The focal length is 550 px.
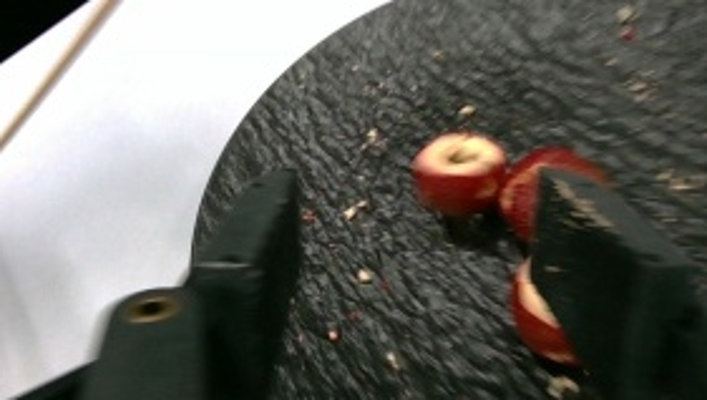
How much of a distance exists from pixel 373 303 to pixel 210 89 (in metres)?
0.183

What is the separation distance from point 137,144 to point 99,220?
0.049 meters

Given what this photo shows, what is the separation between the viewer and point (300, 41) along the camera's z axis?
0.300 meters

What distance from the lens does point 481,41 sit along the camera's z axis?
0.221 m

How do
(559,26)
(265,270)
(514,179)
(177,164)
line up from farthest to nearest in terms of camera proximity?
(177,164), (559,26), (514,179), (265,270)

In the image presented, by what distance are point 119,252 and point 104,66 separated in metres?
0.175

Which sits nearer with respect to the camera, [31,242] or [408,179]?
[408,179]

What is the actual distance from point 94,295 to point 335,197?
0.120 m

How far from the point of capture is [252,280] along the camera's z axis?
7.0cm

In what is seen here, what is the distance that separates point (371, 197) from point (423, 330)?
57 mm

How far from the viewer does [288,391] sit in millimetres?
163

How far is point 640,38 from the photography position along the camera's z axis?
187 mm

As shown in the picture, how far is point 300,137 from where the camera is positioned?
0.752 feet

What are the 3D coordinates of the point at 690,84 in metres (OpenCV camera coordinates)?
(0.109, -0.037, 0.171)

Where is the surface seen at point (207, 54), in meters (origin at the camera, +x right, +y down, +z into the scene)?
(-0.088, -0.089, 0.330)

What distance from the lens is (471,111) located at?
8.15 inches

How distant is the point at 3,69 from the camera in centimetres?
42.6

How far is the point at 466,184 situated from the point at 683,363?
0.111 m

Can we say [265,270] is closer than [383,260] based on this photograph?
Yes

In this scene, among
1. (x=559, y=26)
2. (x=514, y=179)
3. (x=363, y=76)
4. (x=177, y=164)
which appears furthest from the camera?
(x=177, y=164)

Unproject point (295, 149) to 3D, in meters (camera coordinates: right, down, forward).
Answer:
(-0.024, -0.021, 0.226)

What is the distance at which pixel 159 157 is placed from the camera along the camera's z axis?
28.7cm
